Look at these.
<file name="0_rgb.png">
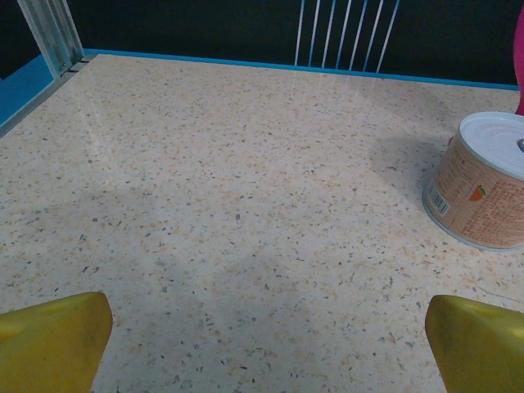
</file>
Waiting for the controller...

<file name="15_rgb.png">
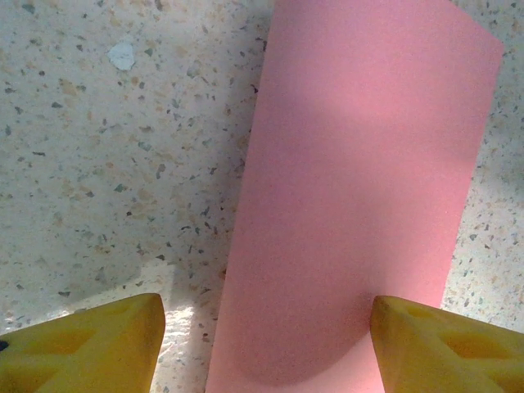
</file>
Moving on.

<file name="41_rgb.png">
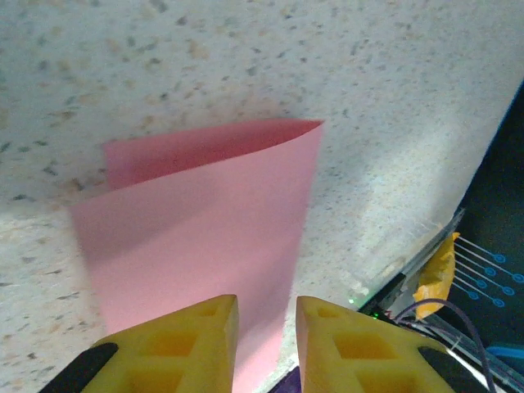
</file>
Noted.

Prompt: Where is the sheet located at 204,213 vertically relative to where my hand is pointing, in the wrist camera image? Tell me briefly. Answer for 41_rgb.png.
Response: About 4 mm up.

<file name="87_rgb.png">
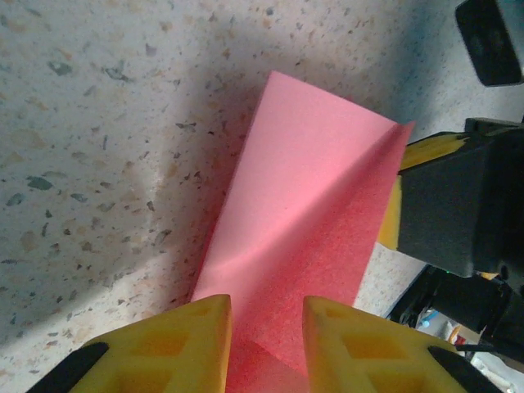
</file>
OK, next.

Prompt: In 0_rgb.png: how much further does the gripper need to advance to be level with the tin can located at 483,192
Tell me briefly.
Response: 110 mm forward.

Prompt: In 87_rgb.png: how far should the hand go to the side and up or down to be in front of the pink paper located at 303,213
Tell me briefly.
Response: Just 14 mm right and 10 mm up.

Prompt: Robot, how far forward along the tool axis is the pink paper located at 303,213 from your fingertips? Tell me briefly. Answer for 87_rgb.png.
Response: About 41 mm, forward only.

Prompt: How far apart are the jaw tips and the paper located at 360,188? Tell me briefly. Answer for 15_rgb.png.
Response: I'd put it at 45 mm.

